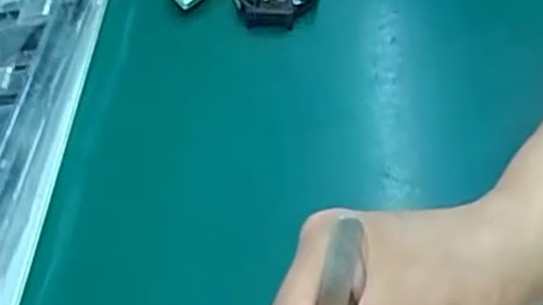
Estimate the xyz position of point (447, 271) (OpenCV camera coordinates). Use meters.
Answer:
(0.055, 0.037, 0.242)

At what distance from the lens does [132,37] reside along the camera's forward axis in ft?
1.563

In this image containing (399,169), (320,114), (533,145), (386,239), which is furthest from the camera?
(320,114)

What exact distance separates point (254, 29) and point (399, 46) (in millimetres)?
86

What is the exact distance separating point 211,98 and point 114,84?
6.2 centimetres

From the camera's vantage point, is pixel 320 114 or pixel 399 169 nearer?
pixel 399 169

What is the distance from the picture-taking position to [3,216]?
385mm

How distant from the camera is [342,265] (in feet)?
0.816

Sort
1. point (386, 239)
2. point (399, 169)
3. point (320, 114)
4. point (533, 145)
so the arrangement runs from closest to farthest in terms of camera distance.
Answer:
point (386, 239), point (533, 145), point (399, 169), point (320, 114)

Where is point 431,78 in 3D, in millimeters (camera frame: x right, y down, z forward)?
(86, -40, 416)

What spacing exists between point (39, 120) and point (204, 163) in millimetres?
94

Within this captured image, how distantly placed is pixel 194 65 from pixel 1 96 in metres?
0.110

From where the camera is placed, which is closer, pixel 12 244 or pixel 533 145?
pixel 533 145

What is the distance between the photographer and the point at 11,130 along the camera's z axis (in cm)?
40.8

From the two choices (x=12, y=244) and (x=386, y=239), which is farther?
(x=12, y=244)

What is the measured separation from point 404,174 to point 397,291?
146mm

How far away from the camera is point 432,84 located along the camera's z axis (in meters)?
0.414

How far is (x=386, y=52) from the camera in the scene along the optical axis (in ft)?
1.417

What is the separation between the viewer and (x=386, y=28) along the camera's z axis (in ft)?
1.446

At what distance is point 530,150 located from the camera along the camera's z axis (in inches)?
11.68

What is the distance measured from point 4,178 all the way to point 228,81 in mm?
135

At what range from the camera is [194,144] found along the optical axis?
435 mm

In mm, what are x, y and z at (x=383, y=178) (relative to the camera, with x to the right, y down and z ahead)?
(54, 13, 377)
